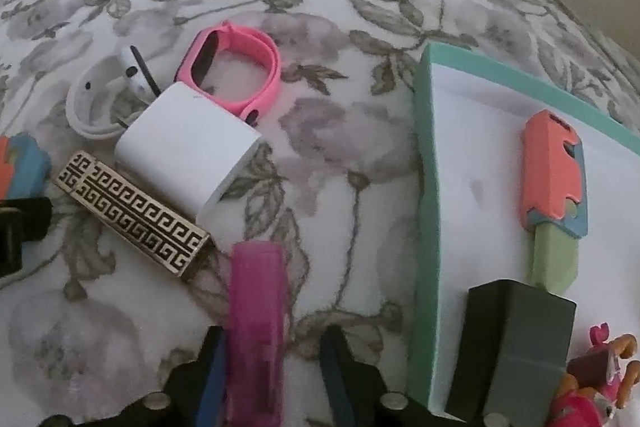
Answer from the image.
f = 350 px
**From where the camera stands, is the pink watch at (x=237, y=75) or the gold patterned lighter at (x=136, y=212) closer?**
the gold patterned lighter

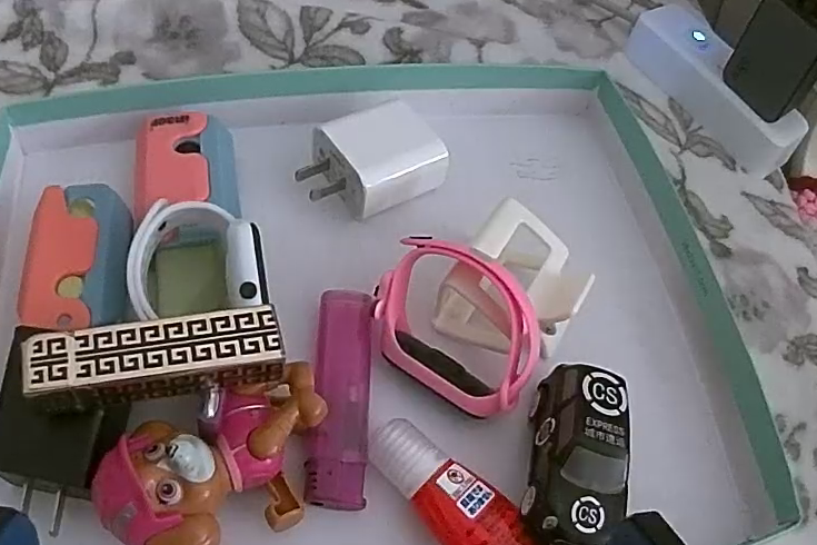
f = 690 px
**From where the camera stands, is the white power strip at (x=717, y=86) or the red glue bottle at (x=472, y=519) closer?**
the red glue bottle

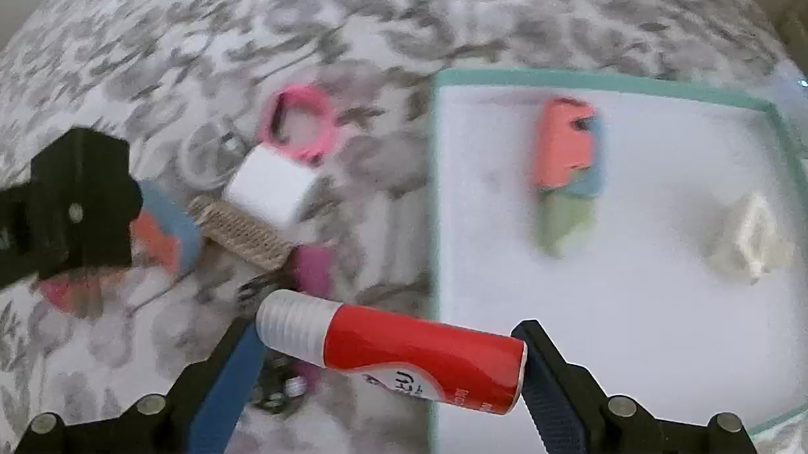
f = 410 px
**From where the camera stands, is the white cap at (x=295, y=326) or the patterned bar at (x=243, y=238) closer?**
the white cap

